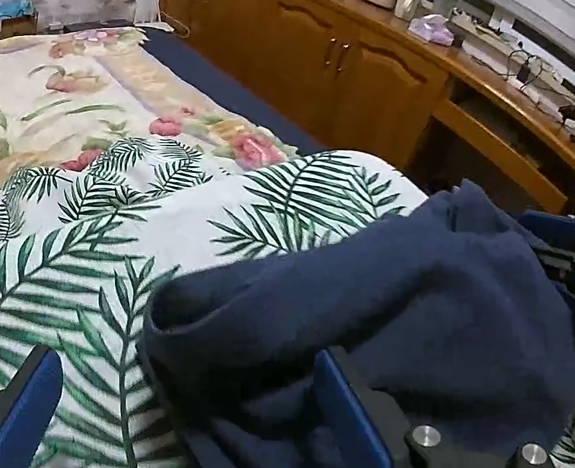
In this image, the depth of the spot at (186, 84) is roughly 91 centimeters.
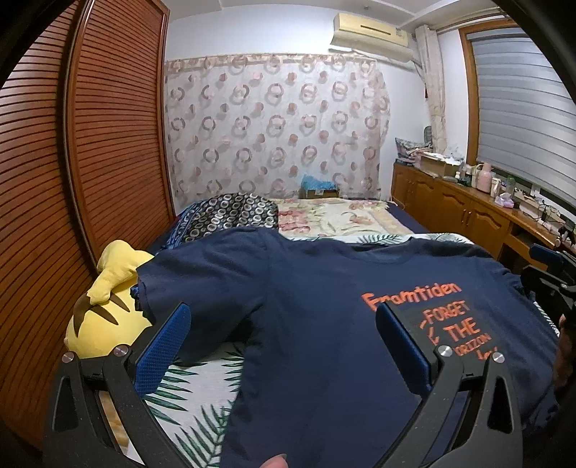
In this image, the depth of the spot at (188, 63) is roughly 146 centimeters.
